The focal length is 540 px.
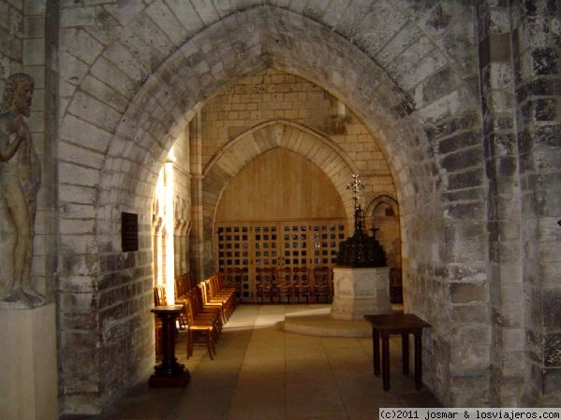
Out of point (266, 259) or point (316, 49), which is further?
point (266, 259)

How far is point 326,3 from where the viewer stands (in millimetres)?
4618

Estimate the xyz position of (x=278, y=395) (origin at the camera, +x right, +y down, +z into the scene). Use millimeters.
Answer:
(-18, 1757, 5152)

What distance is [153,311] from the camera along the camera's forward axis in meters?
5.76

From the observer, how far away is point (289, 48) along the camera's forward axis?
5609mm

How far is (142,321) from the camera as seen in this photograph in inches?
236

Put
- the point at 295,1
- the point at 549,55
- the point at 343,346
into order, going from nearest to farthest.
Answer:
1. the point at 549,55
2. the point at 295,1
3. the point at 343,346

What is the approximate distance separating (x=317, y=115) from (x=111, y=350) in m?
7.96

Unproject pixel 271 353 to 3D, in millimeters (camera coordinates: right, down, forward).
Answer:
(-121, 1849, 7016)

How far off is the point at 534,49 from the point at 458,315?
2119 mm

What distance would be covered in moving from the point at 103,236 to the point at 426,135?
2990 mm

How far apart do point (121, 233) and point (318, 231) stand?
746cm

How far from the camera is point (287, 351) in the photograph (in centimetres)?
709

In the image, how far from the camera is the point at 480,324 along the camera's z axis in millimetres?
4408

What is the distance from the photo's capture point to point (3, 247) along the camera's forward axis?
13.0ft

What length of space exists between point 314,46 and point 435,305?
2688 mm

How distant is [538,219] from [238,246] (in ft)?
29.8

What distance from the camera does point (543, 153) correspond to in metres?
3.89

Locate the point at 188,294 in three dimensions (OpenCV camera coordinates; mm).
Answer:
(-1203, 1105, 7128)

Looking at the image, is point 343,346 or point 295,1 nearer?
point 295,1

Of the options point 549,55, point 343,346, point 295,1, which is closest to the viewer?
point 549,55

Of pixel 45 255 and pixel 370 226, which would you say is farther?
pixel 370 226

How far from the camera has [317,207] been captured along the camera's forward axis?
486 inches
